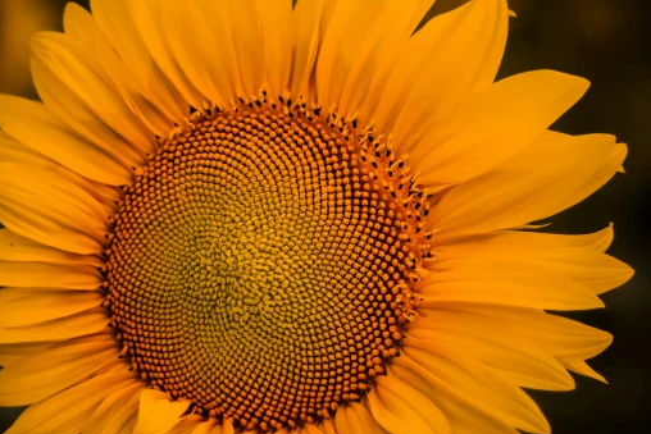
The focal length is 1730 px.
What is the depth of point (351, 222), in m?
0.489
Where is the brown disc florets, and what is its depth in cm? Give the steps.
Location: (267, 263)
Opposite edges: (167, 391), (369, 132)
Size in pixels = √((369 - 167)² + (391 - 132)²) = 328 px
True size ≈ 9.3 cm
Distance = focal length · true size / size in pixels = 1730 · 9.3 / 328 = 49.1 cm
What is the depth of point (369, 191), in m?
0.490
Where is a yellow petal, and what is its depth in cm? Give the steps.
Location: (542, 256)
Opposite edges: (445, 246), (632, 269)
Size in pixels = √((632 - 445)² + (269 - 246)²) = 188 px
True size ≈ 5.2 cm
Distance = focal length · true size / size in pixels = 1730 · 5.2 / 188 = 47.9 cm
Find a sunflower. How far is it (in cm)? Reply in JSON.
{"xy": [285, 246], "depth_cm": 48.7}
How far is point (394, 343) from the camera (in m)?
0.487
